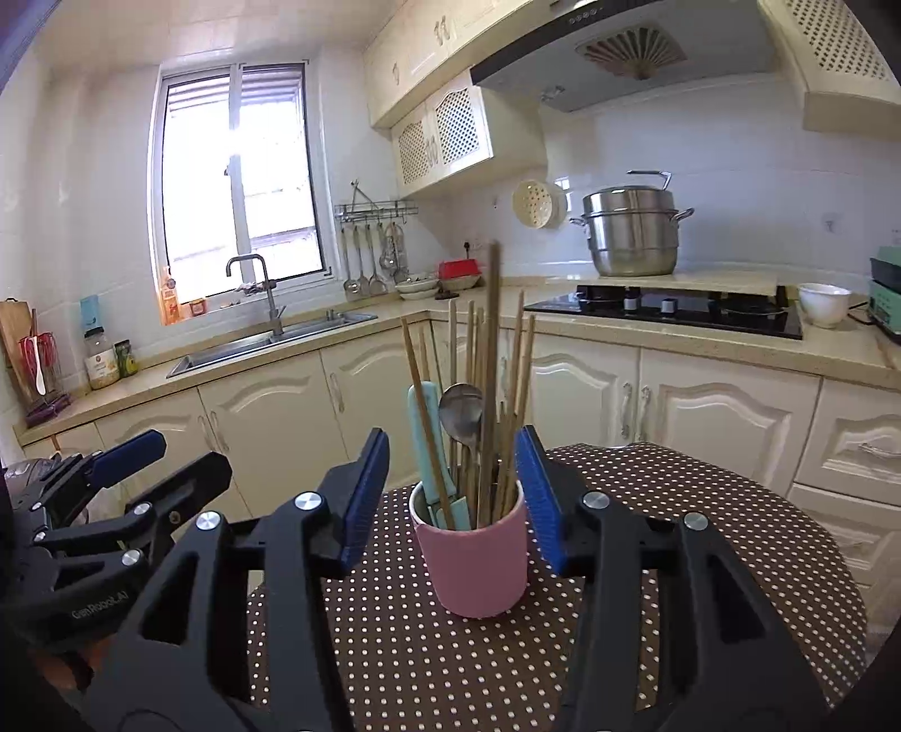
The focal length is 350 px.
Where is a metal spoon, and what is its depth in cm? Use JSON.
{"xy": [462, 411], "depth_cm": 25.7}
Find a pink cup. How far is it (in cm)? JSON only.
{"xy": [476, 555], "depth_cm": 19.4}
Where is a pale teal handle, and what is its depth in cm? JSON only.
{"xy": [419, 433], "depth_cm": 25.2}
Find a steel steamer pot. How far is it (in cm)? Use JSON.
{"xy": [634, 231], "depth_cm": 78.9}
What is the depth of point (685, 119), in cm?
77.1
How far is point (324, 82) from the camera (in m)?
1.384
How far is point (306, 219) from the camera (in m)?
1.602
